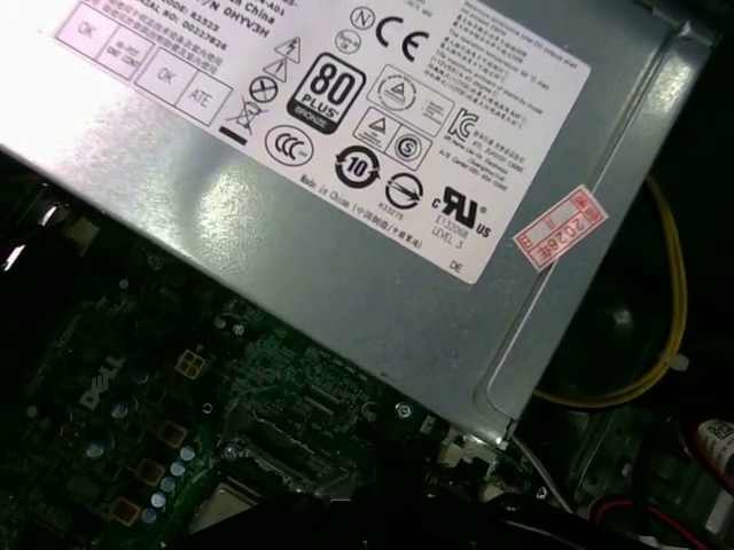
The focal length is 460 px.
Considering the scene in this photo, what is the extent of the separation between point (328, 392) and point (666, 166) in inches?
6.17

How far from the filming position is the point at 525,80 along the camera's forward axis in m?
0.07

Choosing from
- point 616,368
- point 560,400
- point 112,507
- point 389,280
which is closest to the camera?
point 389,280

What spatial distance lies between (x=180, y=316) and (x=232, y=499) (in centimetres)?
8.3

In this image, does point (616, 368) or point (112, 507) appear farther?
point (616, 368)

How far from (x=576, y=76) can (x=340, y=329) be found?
2.25 inches

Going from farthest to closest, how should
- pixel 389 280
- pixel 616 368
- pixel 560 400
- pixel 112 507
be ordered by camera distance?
pixel 616 368 → pixel 112 507 → pixel 560 400 → pixel 389 280

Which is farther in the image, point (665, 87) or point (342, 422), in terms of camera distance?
point (342, 422)

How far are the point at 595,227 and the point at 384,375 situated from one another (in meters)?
0.04

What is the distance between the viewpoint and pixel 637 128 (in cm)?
7.5

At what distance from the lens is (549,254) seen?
0.07 m

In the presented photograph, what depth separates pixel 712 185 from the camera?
14.2 cm

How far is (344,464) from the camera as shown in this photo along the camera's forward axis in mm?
204

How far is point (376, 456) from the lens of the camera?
0.673 ft

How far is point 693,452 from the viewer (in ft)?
0.53

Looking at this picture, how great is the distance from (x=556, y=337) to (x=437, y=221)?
0.085 ft

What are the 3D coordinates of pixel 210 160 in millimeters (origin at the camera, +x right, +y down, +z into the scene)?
(-24, -19, 70)

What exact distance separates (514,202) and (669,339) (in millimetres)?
110

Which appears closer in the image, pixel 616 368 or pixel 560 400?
pixel 560 400

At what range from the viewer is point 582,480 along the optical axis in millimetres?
215

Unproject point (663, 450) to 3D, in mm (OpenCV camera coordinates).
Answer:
(143, 82, 217)

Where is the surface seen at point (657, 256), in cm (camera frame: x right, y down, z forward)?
(12.9, -1.1, 20.0)

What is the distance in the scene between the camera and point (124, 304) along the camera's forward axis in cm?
20.5
